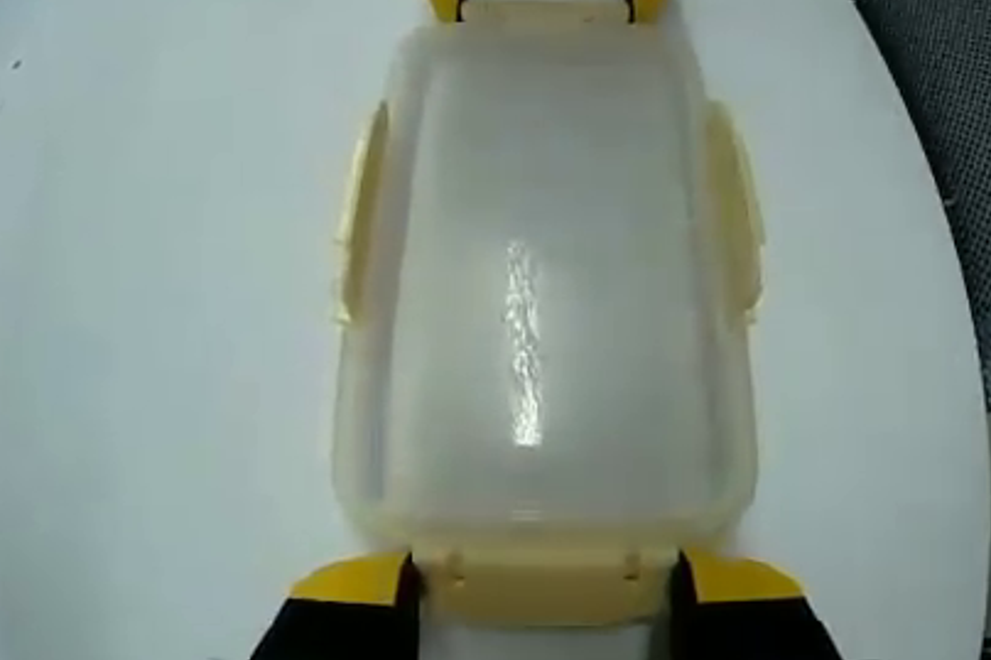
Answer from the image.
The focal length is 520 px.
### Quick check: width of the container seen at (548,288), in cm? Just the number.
11.2

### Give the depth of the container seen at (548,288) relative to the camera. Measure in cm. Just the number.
13.6

